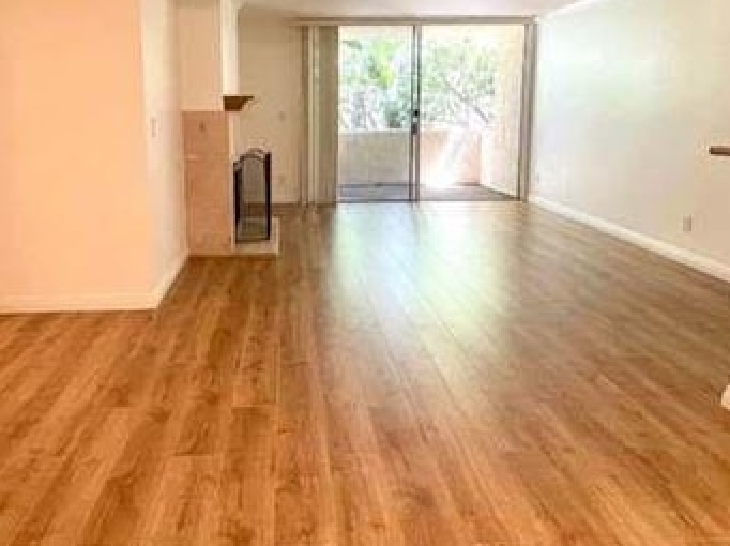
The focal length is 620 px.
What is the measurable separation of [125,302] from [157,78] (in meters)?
1.48

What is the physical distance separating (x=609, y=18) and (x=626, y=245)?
226cm

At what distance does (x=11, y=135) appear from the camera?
336 centimetres

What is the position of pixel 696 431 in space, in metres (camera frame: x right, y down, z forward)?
(1.25, 0.58, 2.62)

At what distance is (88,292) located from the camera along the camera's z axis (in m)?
3.73

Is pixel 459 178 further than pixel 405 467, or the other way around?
pixel 459 178

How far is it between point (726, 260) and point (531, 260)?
1.30 metres

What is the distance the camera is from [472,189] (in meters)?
9.20

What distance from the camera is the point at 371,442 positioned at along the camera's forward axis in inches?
95.3

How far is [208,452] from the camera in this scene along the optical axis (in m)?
2.30

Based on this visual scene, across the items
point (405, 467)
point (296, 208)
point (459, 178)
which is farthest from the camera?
point (459, 178)

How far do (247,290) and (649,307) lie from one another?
255 centimetres

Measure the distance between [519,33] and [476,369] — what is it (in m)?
6.40

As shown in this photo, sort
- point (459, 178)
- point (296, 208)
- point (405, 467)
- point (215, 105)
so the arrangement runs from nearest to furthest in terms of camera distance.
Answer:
1. point (405, 467)
2. point (215, 105)
3. point (296, 208)
4. point (459, 178)

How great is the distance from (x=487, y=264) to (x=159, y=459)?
332 centimetres

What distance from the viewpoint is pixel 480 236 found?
6.04 meters

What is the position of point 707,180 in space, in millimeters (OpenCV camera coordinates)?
(2488, -708, 4802)

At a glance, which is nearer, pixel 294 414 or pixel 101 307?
pixel 294 414

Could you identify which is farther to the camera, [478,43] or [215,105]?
[478,43]

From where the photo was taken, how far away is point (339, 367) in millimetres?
3060

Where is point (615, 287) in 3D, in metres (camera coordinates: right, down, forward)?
(1.67, 0.07, 4.45)

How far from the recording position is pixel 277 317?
3.70m

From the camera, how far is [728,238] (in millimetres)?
4626
